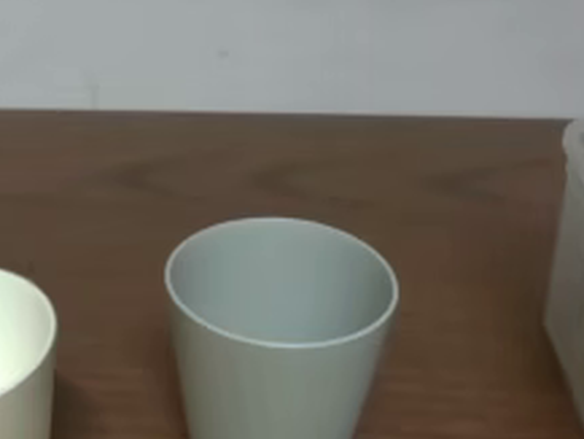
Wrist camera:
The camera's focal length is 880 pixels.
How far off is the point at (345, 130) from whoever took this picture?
Measured from the camera, the point at (345, 130) is 59.9 cm away.
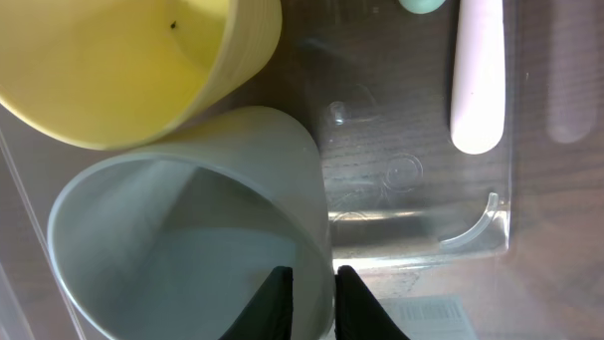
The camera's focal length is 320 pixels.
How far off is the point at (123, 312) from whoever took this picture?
Measured from the camera, the point at (123, 312) is 10.4 cm away.
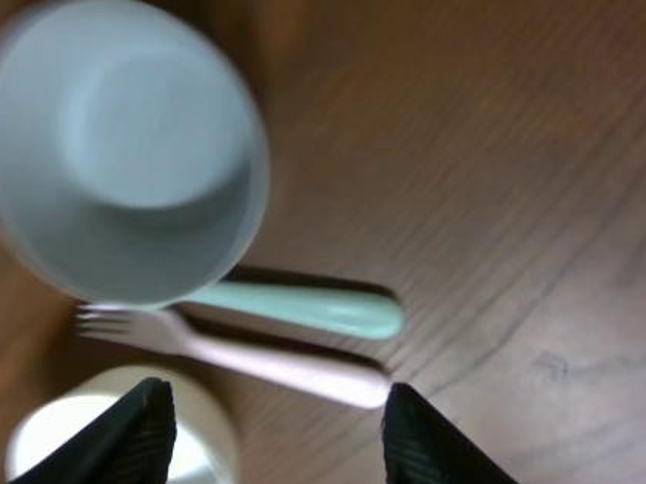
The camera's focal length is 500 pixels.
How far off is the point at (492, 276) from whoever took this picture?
Measured from the camera, the point at (492, 276) is 23.1 cm away.
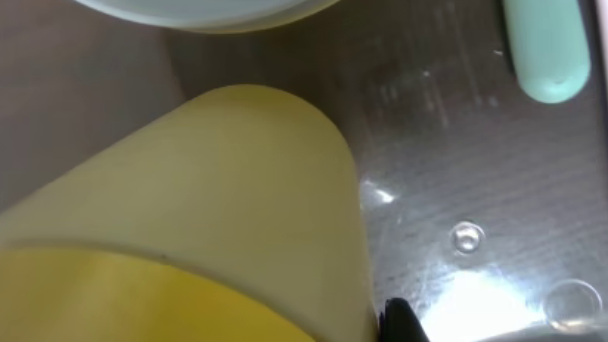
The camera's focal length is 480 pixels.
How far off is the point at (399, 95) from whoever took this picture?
Measured from the camera, the point at (399, 95) is 15.7 cm away.
